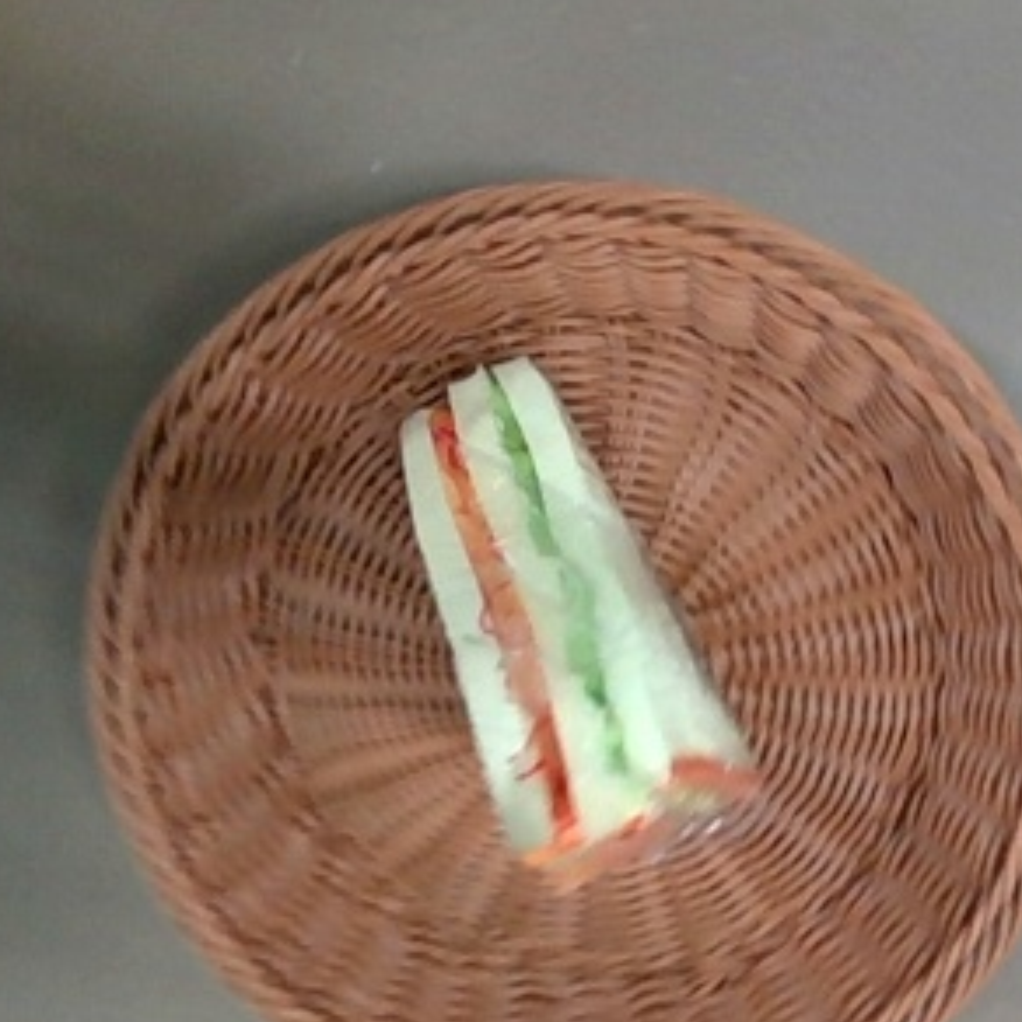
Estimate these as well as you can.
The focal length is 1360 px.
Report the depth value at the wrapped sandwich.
32.9 cm
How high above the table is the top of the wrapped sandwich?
13.1 cm
